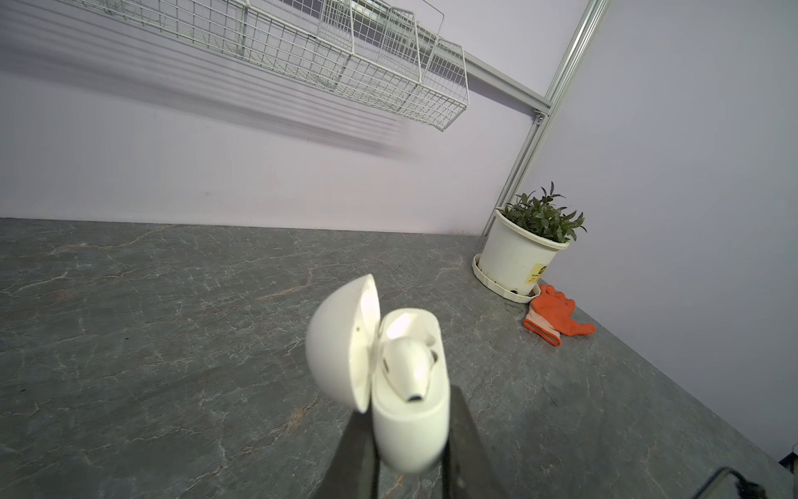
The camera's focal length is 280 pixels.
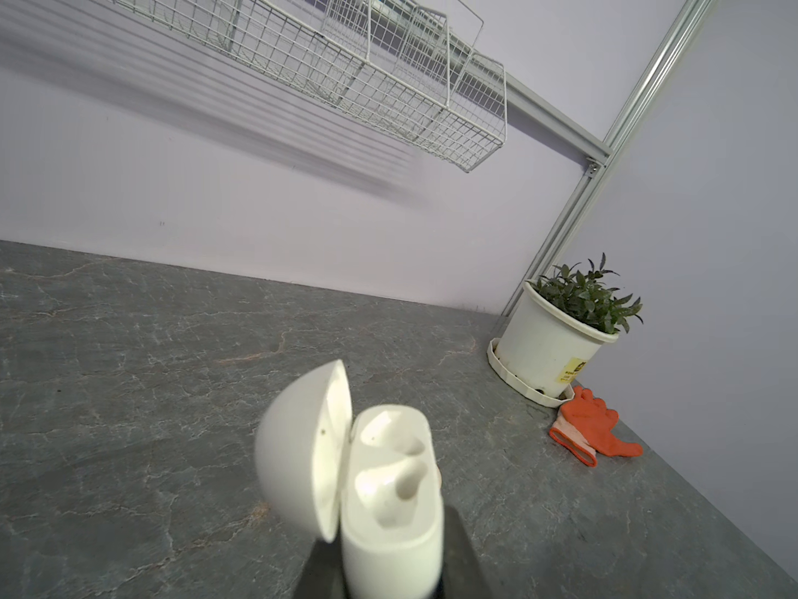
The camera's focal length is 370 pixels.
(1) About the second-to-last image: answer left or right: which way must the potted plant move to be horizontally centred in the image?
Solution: left
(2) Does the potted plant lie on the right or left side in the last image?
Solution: right
